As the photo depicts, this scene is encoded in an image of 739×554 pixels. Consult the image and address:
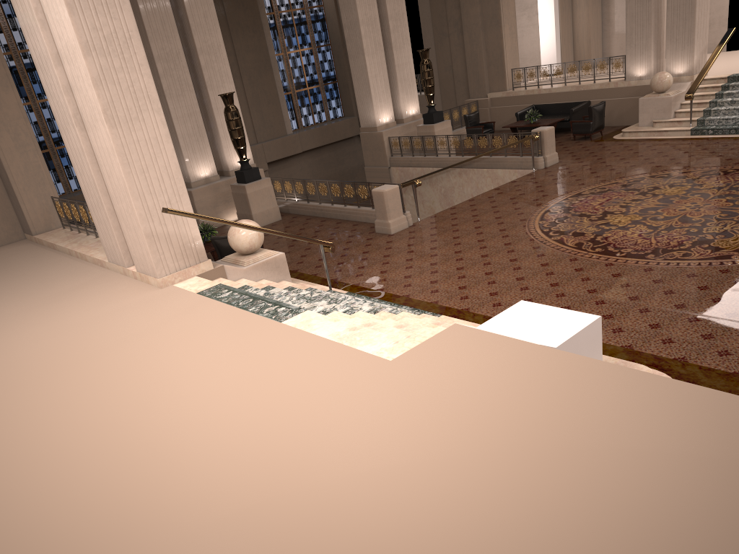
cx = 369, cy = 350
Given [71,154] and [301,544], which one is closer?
[301,544]

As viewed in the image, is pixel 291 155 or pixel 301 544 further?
pixel 291 155

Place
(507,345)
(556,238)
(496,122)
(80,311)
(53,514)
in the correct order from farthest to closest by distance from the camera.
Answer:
(496,122) → (556,238) → (80,311) → (507,345) → (53,514)

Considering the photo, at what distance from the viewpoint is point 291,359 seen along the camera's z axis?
5339 millimetres

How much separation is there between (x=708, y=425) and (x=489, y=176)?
41.5 feet

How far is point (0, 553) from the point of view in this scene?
369 centimetres

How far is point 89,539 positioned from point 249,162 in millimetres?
12988

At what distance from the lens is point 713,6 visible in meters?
19.5

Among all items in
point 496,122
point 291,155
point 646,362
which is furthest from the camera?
point 291,155

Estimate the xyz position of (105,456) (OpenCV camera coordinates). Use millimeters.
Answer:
(-1849, 750, 4457)

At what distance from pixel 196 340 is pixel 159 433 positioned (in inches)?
65.0

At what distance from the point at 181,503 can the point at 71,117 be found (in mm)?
5987

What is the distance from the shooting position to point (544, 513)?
3.18 m

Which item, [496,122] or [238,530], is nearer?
[238,530]

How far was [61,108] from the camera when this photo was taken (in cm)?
788

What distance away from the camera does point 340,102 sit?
2538 centimetres

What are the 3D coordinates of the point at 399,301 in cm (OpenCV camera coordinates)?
(41, -66, 867)

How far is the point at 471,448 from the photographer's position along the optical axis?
378cm

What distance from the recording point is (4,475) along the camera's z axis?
4.47 metres

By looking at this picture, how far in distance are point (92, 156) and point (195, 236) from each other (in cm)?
163

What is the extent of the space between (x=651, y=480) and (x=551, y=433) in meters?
0.65

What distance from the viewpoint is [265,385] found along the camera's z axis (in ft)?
16.4

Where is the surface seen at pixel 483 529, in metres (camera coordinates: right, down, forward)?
(0.57, 0.89, 3.17)
